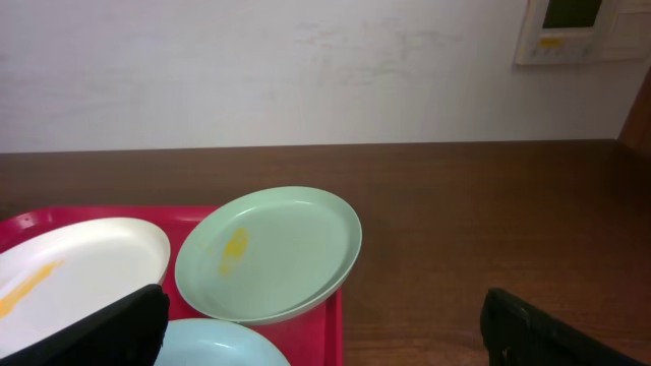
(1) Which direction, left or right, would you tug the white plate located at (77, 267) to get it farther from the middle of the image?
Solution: Left
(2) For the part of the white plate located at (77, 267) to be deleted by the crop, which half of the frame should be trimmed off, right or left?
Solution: Left
